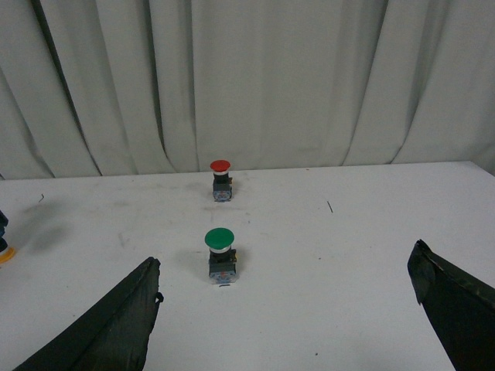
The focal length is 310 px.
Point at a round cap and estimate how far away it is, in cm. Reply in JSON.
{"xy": [220, 165], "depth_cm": 58.1}
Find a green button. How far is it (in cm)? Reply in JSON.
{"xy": [219, 239], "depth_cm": 39.3}
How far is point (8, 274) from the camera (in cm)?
45.8
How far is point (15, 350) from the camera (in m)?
0.354
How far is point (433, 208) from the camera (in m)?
0.572
